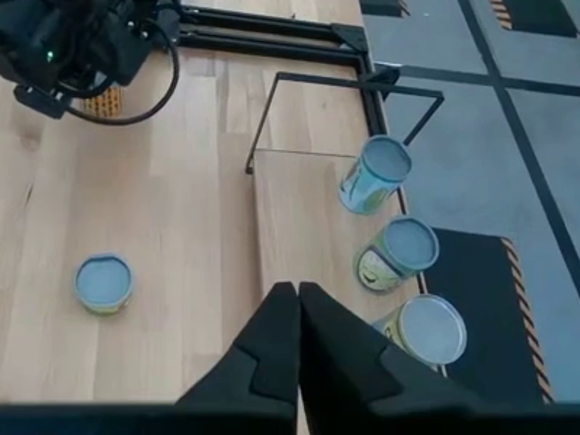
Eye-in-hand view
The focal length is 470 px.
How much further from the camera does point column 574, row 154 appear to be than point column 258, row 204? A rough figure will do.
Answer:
1.69 metres
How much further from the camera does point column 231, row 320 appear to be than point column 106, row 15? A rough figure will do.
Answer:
0.08 metres
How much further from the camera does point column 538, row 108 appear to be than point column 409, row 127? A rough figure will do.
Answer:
0.31 metres
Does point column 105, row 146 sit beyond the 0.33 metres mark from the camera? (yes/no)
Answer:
Yes
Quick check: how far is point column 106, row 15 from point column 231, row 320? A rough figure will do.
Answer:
0.36 metres
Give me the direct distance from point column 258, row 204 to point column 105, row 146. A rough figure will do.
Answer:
0.23 metres
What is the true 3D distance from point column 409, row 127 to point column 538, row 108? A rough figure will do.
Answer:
0.76 metres
